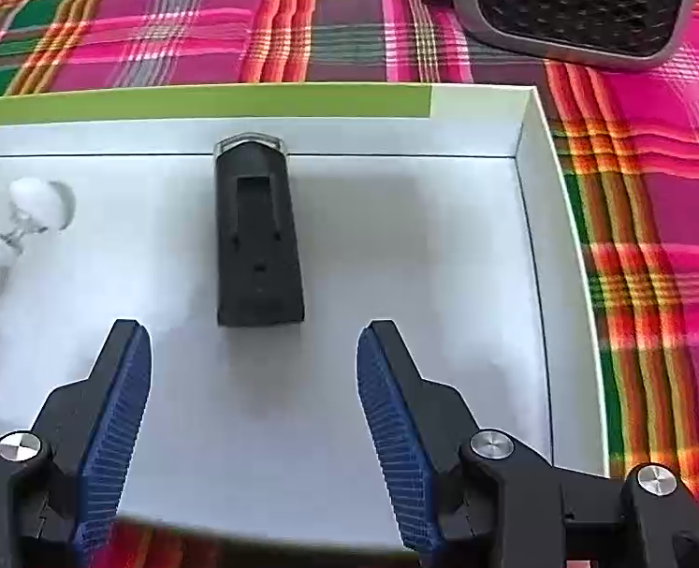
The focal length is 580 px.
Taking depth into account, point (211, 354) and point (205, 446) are 3 cm apart.
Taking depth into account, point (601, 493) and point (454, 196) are 14 cm apart.
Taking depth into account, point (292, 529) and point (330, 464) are 2 cm apart.
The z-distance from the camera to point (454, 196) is 20 cm.
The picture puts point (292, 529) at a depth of 15 cm.
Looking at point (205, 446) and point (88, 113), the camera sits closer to point (205, 446).
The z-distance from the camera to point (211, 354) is 17 cm.
